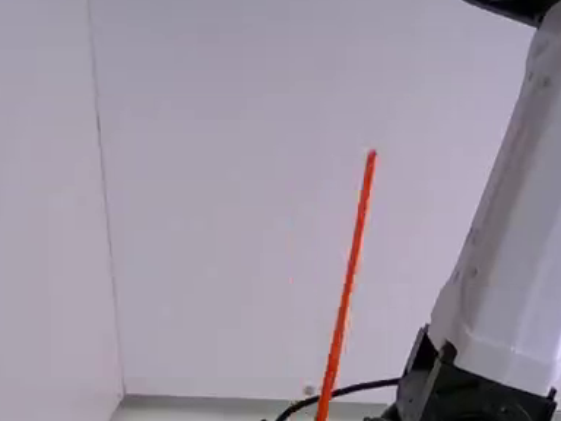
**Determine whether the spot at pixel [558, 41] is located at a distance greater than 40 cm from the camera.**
nope

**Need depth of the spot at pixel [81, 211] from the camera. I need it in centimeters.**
~76.5 cm

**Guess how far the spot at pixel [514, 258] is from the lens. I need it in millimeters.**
~253 mm

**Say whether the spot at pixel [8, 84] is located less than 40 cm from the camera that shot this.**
nope

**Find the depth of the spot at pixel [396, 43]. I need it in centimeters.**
~76.5 cm

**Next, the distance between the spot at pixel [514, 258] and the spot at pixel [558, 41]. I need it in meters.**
~0.100 m

